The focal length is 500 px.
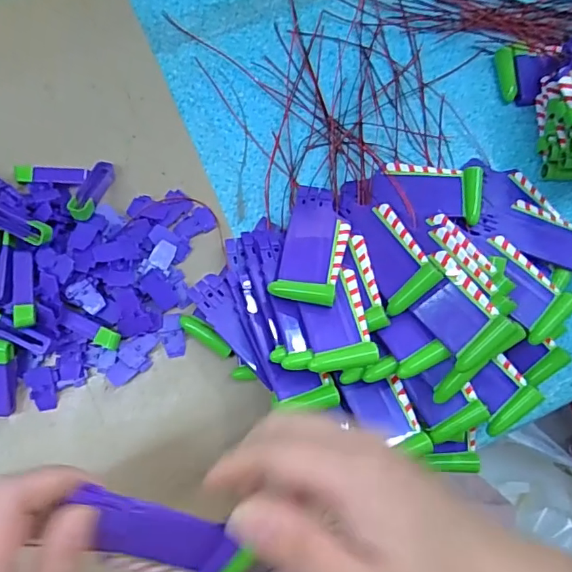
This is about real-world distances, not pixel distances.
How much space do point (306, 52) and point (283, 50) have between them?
0.017 metres

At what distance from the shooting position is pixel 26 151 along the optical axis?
12.53 inches

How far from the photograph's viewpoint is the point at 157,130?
33.4 cm

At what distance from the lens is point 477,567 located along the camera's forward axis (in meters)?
0.184

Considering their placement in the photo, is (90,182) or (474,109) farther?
(474,109)

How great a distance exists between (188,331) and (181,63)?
0.603 feet

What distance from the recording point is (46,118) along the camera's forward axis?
326 mm

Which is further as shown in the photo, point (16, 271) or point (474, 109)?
point (474, 109)

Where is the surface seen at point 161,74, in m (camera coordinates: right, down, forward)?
(-0.084, -0.144, 0.338)

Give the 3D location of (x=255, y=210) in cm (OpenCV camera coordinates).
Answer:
(-2.0, -5.0, 33.2)

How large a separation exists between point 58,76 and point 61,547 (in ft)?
0.938

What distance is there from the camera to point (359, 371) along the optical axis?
29.3cm

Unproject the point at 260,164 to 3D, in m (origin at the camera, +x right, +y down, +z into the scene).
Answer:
(-0.017, -0.082, 0.336)

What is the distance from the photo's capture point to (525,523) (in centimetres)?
68.4

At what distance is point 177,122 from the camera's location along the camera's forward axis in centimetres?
33.6

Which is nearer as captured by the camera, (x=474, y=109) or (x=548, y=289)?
(x=548, y=289)

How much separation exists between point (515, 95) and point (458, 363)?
0.663 ft

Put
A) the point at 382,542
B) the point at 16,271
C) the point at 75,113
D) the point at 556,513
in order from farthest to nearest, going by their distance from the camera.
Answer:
the point at 556,513 > the point at 75,113 > the point at 16,271 > the point at 382,542

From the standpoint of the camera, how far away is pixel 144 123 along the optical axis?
334 millimetres

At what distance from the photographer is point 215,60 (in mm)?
344

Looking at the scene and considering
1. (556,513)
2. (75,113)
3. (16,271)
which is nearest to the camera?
(16,271)

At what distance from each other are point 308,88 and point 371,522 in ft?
0.907

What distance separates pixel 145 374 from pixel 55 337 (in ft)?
0.189
